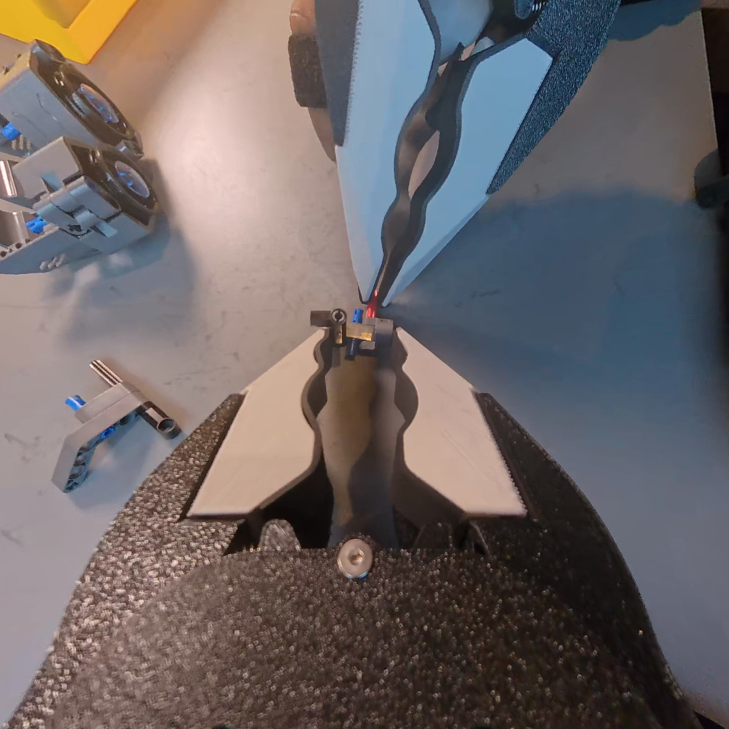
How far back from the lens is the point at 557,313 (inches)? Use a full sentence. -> Seen from the camera, the point at 557,313 lies at a depth of 6.2 in.
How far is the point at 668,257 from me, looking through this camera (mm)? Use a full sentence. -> Along the camera's viewing axis, the point at 668,257 is 165 mm out.
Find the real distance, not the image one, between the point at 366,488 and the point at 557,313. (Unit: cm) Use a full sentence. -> The estimated distance from the point at 557,313 to the point at 366,488 is 13.1 cm.
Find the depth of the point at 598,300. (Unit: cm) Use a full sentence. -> The estimated depth of the point at 598,300 from the camera is 16.0 cm.
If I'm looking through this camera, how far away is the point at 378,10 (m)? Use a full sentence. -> In this image, the depth of the point at 378,10 is roughly 0.087 m.
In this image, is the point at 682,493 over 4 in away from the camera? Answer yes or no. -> Yes
